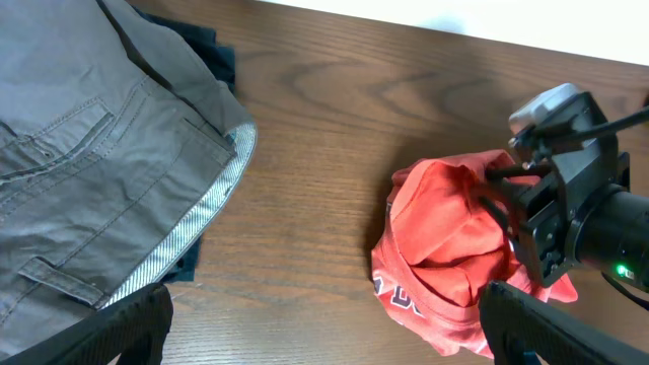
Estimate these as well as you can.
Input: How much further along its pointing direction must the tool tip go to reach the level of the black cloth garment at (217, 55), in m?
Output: 0.292m along the approach axis.
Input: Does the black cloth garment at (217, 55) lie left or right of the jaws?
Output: Left!
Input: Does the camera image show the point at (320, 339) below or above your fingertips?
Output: The point at (320, 339) appears below the fingertips in the camera image.
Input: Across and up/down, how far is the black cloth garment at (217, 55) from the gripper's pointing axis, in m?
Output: The gripper should go 0.114m left and 0.041m up.
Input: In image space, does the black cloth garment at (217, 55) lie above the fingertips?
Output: Yes.
